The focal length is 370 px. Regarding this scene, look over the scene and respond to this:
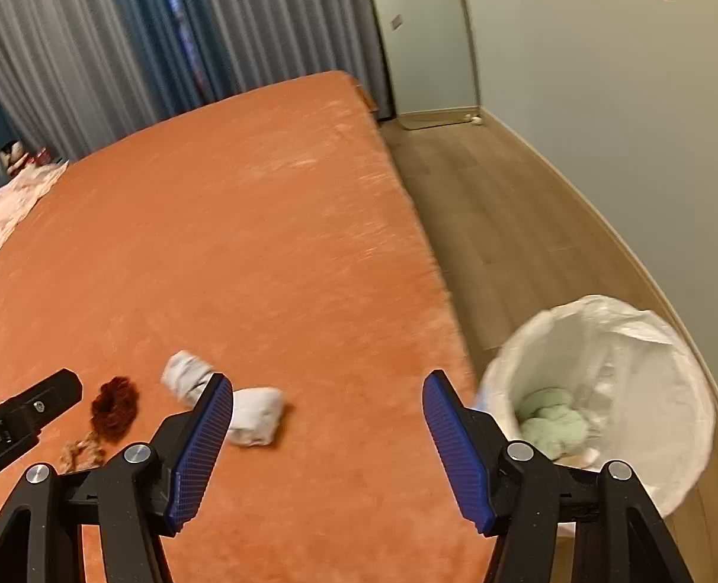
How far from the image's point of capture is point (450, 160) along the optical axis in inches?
63.32

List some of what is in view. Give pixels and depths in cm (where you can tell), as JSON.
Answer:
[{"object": "white bag", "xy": [640, 347], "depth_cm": 33.0}, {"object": "dark red scrunchie", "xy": [115, 406], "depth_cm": 37.2}, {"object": "mirror", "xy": [414, 4]}]

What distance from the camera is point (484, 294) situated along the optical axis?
1.053 metres

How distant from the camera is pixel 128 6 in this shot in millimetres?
1185

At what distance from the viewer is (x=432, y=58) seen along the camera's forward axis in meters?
1.711

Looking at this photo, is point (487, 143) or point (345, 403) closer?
point (345, 403)

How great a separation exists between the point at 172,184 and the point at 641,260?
140.5 centimetres

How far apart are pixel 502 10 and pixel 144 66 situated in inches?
71.97

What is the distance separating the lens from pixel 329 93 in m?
1.075

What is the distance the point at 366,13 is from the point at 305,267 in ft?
5.661

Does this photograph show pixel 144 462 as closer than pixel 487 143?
Yes

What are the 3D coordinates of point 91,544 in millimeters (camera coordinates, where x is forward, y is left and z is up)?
(254, 292, -289)

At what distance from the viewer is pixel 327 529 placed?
0.890 ft

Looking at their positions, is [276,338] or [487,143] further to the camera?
[487,143]

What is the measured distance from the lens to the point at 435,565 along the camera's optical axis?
236mm

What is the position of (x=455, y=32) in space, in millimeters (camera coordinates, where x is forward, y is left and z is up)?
(1608, -563, 1415)

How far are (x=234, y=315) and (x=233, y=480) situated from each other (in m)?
0.225

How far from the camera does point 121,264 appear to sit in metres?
0.611
